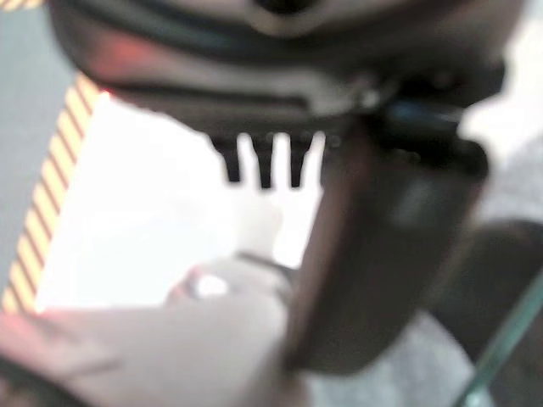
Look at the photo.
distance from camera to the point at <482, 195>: 4.8 cm
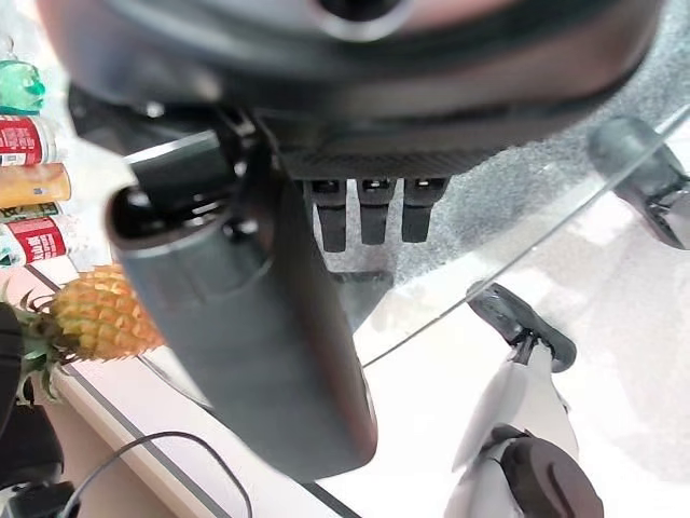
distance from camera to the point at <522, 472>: 25.1 cm
